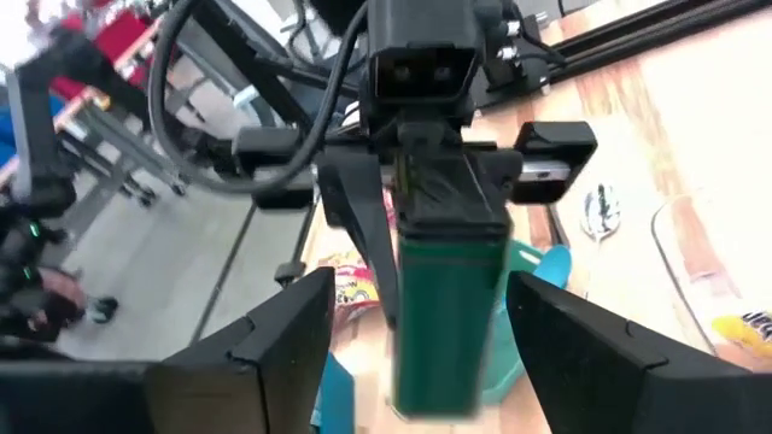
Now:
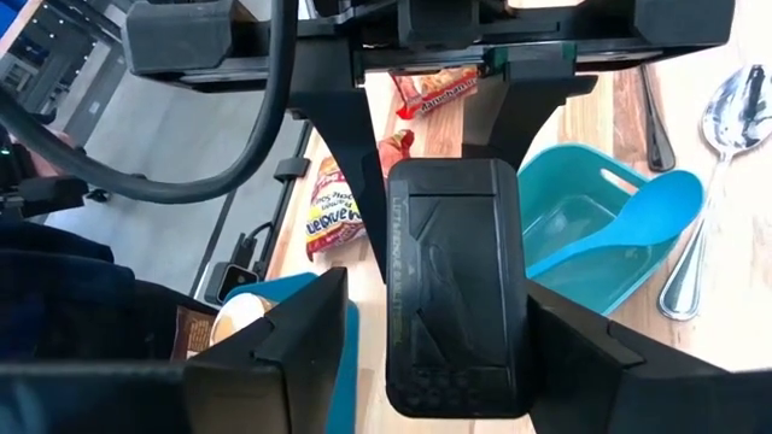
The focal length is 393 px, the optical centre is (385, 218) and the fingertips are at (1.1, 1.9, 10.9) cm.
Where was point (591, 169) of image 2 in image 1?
[514, 252]
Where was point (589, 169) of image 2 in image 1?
[513, 252]
